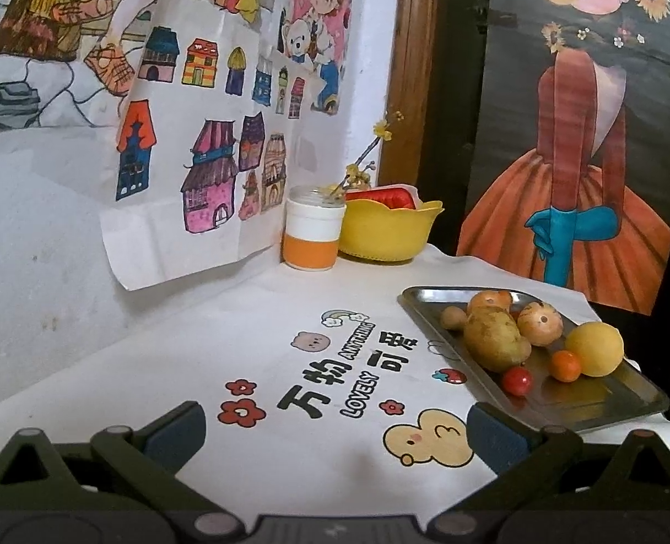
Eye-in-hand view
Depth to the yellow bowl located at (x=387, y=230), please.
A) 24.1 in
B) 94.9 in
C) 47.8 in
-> A)
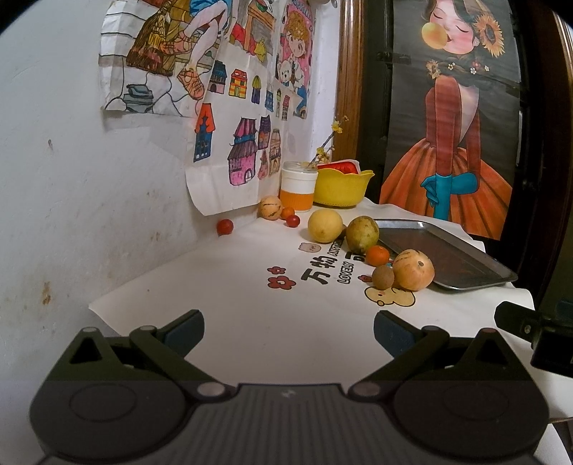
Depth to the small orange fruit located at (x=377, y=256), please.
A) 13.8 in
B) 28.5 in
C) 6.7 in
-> A)
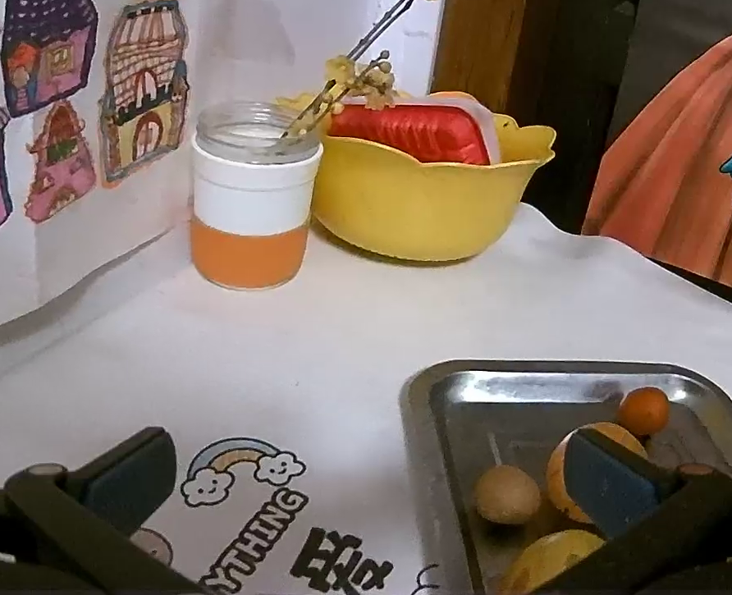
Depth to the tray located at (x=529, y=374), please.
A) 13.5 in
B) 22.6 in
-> A)
